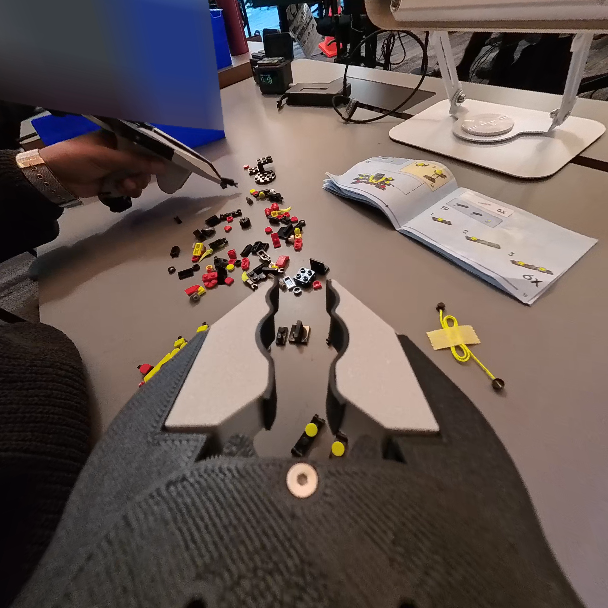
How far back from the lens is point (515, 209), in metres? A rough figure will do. Somewhere near 0.26 metres.
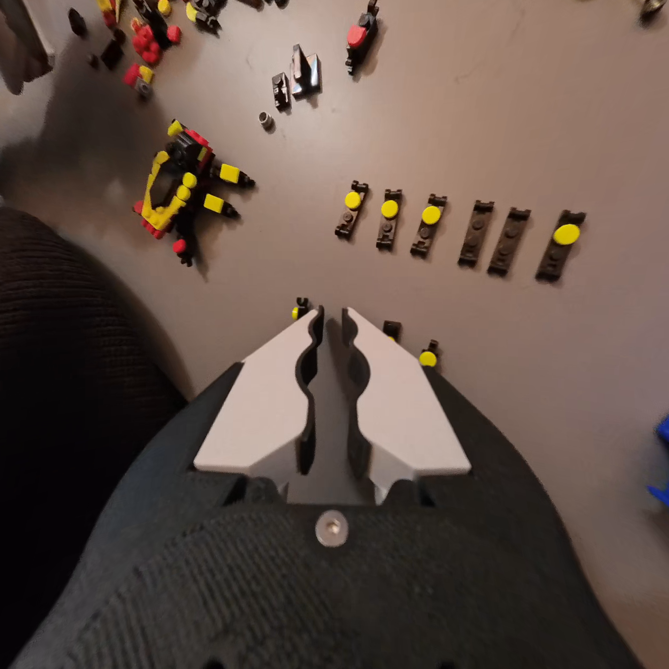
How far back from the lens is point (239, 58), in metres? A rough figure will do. Somewhere near 0.17 metres.
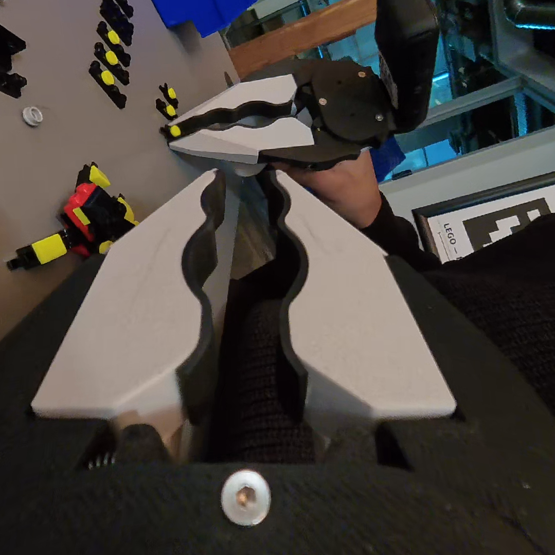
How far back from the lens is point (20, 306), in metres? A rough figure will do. Somewhere near 0.14 metres.
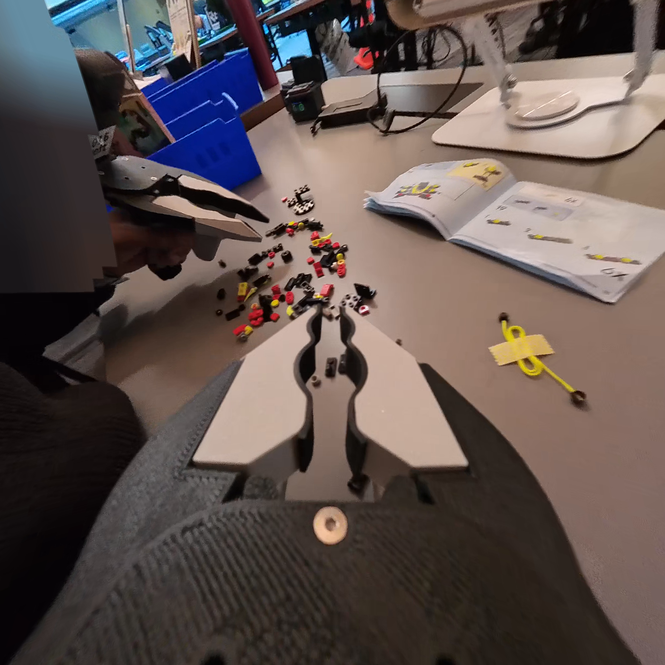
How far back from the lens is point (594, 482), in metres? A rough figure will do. Somewhere near 0.14 metres.
